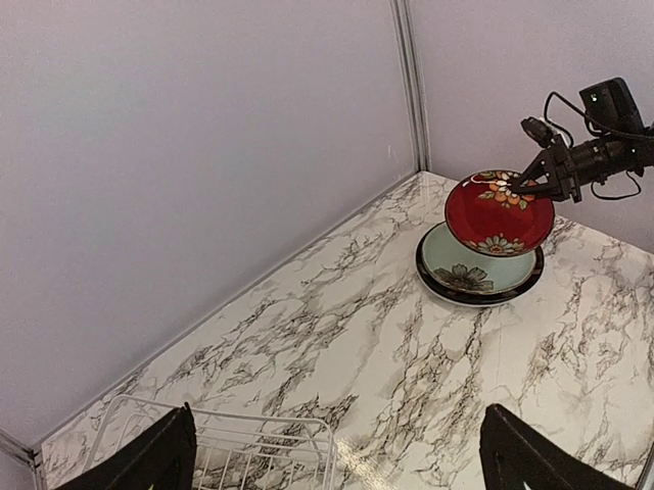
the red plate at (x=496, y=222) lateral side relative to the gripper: Right
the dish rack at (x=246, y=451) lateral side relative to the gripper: Left
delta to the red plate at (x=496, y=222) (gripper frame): Right: 22.9 cm, down: 6.3 cm and forward: 36.9 cm
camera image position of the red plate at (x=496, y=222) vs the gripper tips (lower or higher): Higher
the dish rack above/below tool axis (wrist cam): Down: 32.8 cm
